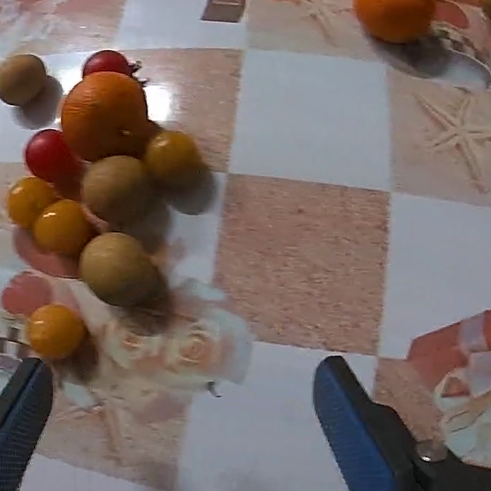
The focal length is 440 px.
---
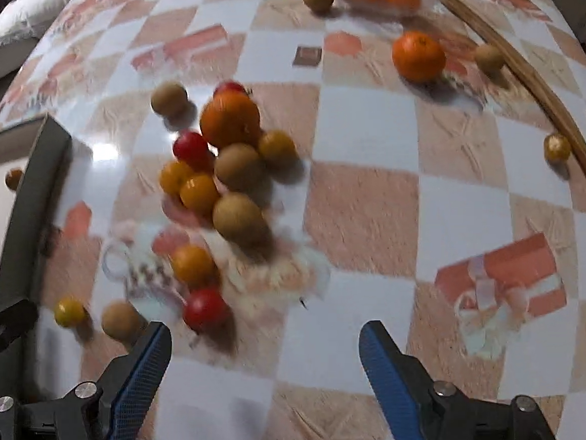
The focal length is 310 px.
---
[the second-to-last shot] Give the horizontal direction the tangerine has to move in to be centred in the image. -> left
